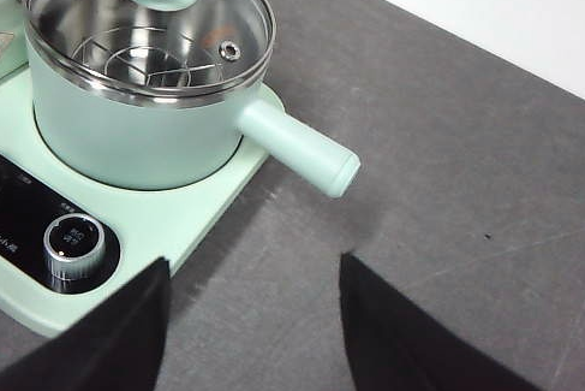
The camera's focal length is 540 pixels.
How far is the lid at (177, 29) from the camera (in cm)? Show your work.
Real span ≈ 14.6 cm
Edge pixels: (46, 59), (269, 8)
Span in the image = √((269 - 46)² + (59 - 8)²) = 229 px
Depth = focal length × real span / span in the image = 540 × 14.6 / 229 = 34.4 cm
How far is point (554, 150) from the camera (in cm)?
59.0
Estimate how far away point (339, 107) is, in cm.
55.5
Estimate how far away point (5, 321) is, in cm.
34.1
